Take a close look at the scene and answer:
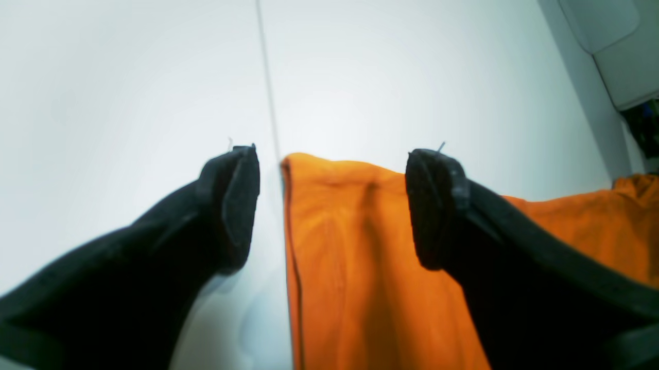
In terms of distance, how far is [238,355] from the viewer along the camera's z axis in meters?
0.110

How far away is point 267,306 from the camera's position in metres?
0.119

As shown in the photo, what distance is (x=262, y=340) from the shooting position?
0.115m

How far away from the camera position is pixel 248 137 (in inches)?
5.17

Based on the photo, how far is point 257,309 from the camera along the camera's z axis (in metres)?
0.117

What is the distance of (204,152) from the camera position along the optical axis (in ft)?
0.396

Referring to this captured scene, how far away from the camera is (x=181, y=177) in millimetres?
114

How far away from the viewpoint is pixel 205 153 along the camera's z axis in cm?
12.1

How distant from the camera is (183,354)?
0.103 meters
